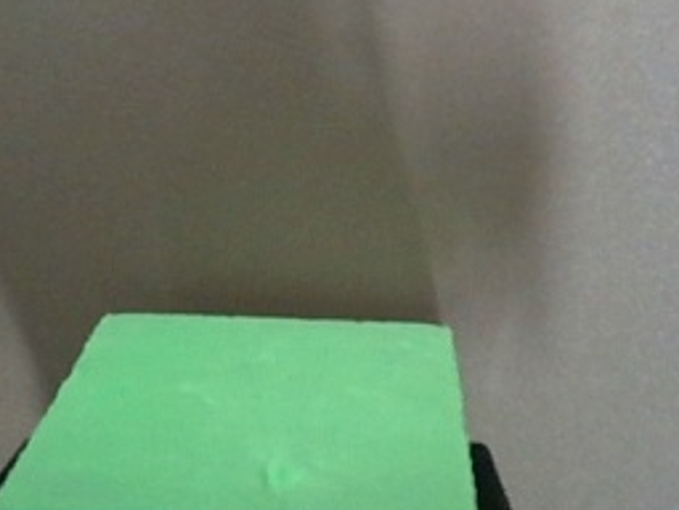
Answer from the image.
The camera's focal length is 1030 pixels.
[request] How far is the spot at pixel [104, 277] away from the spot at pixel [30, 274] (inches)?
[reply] 0.6 inches
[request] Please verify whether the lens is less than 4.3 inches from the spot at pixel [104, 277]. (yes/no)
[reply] no
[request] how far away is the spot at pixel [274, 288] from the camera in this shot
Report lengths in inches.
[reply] 7.3 inches
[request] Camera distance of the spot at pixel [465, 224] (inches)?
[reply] 6.9 inches
